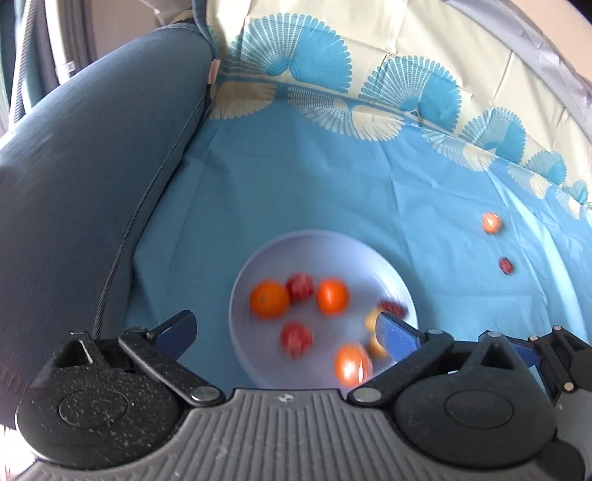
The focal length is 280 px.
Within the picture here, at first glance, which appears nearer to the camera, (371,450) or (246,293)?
(371,450)

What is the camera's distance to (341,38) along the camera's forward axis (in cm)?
42.9

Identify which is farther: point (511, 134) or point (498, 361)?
point (511, 134)

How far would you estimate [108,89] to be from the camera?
8.87 inches

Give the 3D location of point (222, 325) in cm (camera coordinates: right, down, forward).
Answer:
(-6.2, 7.4, 25.0)

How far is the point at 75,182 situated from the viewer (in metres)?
0.175

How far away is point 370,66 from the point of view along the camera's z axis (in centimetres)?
46.7

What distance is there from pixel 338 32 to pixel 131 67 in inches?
15.46

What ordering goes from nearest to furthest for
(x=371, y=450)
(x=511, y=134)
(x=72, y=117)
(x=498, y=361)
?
(x=371, y=450) → (x=498, y=361) → (x=72, y=117) → (x=511, y=134)

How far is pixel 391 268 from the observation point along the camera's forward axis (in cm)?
29.9

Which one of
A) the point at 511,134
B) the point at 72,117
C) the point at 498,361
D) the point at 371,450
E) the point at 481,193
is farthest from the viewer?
the point at 511,134

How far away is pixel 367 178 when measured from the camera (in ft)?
1.396

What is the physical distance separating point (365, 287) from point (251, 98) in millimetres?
447

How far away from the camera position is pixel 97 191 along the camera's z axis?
200mm

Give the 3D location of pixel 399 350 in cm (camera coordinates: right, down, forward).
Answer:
(4.8, 4.5, 10.7)

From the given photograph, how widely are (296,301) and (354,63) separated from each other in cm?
49.0

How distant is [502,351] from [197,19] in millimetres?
642

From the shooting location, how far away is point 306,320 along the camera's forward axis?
10.51 inches

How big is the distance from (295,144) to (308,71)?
193 millimetres

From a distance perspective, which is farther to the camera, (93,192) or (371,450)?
(93,192)

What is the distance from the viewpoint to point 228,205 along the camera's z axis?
1.130 feet

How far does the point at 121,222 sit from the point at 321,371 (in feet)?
0.794

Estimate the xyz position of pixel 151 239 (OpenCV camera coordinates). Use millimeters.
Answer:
(-155, -8, 287)
